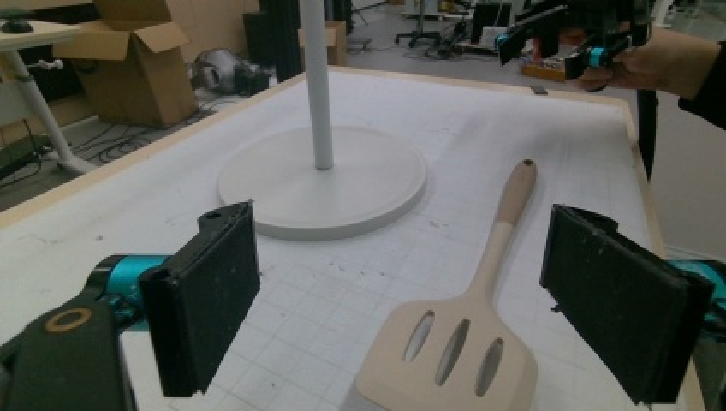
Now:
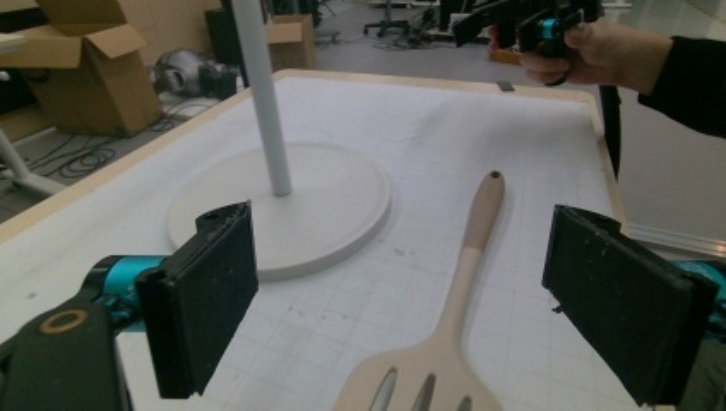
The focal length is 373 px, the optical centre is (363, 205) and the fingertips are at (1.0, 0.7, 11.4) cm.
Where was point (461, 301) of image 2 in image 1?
[492, 267]
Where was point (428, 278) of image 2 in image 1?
[462, 247]
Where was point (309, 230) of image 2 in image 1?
[348, 199]
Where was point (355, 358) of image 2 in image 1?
[392, 307]
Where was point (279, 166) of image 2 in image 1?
[324, 143]
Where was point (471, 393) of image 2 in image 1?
[503, 336]
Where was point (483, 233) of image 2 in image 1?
[515, 212]
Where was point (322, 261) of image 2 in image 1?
[362, 225]
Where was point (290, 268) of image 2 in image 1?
[331, 229]
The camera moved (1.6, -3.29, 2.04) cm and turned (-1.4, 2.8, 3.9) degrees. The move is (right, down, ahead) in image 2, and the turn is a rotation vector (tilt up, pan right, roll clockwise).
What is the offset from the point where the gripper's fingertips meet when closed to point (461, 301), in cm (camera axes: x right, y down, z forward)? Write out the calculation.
Same point in image 1: (492, 267)
Lens distortion: small
With the camera's turn undone = (492, 267) rotated by (1.4, -2.8, -3.9) degrees = (475, 249)
Shift in y = 249 - 301 = -52 px
Pixels from centre = 249 - 205 = 44 px
Depth = (focal length * move down - pixels from centre * move ahead) / shift = (373 * (-3.29) - 44 * 2.04) / (-52) = (-1227.17 - 89.76) / (-52) = -1316.93 / (-52) = 25.3 cm
Right of the camera = (x - centre x) * depth / focal length = (461 - 363) * 25.3 / 373 = 6.6 cm
Down from the camera = (y - centre y) * depth / focal length = (301 - 205) * 25.3 / 373 = 6.5 cm
From the fingertips = (right, down, depth) - fingertips = (6.6, 6.5, 25.3) - (1.0, 0.7, 11.4) = (5.6, 5.8, 13.9) cm
Between the fingers? no
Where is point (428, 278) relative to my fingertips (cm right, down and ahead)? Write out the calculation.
Same point in image 1: (462, 247)
Lens distortion: small
With the camera's turn undone = (462, 247) rotated by (1.4, -2.8, -3.9) degrees = (445, 231)
Shift in y = 231 - 278 = -47 px
Pixels from centre = 231 - 205 = 26 px
Depth = (focal length * move down - pixels from centre * move ahead) / shift = (373 * (-3.29) - 26 * 2.04) / (-47) = (-1227.17 - 53.04) / (-47) = -1280.21 / (-47) = 27.2 cm
Right of the camera = (x - centre x) * depth / focal length = (428 - 363) * 27.2 / 373 = 4.7 cm
Down from the camera = (y - centre y) * depth / focal length = (278 - 205) * 27.2 / 373 = 5.3 cm
From the fingertips = (right, down, depth) - fingertips = (4.7, 5.3, 27.2) - (1.0, 0.7, 11.4) = (3.7, 4.6, 15.8) cm
Between the fingers? no
